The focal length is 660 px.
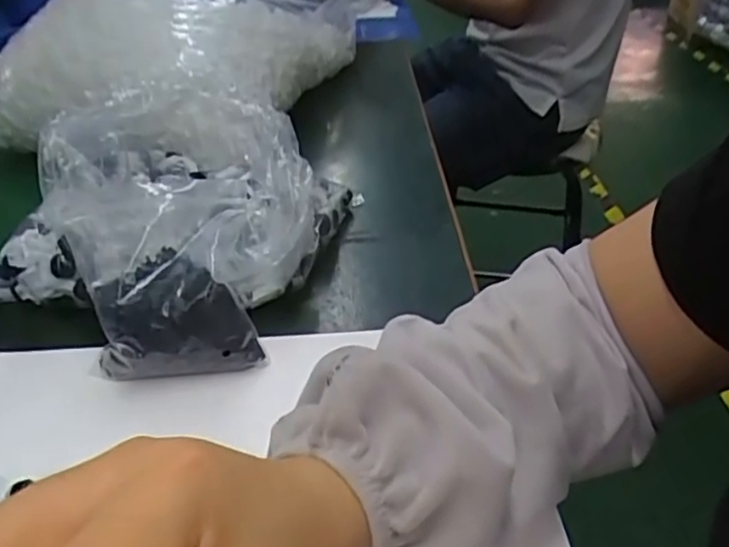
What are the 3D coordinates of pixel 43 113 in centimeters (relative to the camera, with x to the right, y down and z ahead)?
(-28.8, -14.4, 59.1)

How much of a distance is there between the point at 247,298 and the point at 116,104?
0.171m

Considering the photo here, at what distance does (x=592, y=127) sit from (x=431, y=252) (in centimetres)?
85.9

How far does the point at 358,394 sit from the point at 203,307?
0.151m

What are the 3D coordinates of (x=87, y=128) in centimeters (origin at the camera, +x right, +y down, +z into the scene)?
(-19.1, -10.0, 45.4)

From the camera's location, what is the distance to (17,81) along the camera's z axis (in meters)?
0.588

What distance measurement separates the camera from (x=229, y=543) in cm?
17.0

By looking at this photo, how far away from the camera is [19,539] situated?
0.519 feet

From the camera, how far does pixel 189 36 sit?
56.0cm

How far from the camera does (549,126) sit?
1.108m

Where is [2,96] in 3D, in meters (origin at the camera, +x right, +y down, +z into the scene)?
(-0.335, -0.164, 0.609)

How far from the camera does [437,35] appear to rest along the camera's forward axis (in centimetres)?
109.8

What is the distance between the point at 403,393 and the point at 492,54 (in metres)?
0.984

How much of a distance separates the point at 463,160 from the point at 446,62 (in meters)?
0.167

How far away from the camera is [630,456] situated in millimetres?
318

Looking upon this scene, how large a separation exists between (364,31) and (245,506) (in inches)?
30.93

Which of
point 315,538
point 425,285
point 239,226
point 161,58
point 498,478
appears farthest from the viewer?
point 161,58

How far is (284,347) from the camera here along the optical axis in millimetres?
397

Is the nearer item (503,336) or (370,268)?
(503,336)

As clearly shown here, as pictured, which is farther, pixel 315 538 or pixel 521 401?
pixel 521 401

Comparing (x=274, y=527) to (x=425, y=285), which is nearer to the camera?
(x=274, y=527)

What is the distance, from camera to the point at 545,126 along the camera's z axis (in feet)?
3.627

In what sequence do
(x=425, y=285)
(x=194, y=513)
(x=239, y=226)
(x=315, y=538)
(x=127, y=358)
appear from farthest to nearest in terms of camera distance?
(x=425, y=285), (x=239, y=226), (x=127, y=358), (x=315, y=538), (x=194, y=513)
